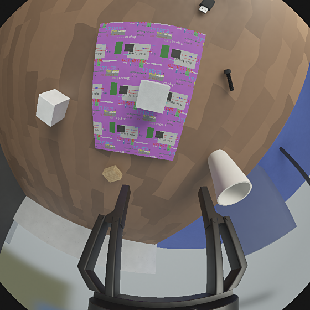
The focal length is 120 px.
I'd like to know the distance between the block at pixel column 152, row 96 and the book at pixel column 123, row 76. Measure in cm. 6.4 centimetres
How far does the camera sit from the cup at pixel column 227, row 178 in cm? 17.0 centimetres
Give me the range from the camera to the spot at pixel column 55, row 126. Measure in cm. 21.7 centimetres
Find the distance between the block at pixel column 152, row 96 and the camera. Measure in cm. 14.1 centimetres
